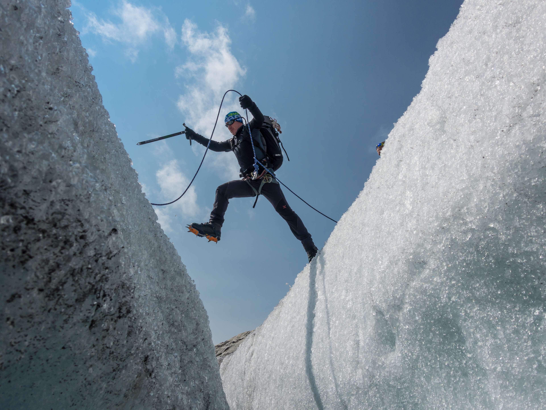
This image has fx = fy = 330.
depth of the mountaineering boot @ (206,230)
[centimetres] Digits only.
277.3
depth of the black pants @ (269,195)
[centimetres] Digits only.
314.0
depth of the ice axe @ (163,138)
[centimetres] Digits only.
390.8
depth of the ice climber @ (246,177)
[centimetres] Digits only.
316.8
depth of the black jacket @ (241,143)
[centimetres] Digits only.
326.6
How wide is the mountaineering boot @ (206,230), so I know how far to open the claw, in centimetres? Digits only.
13.5
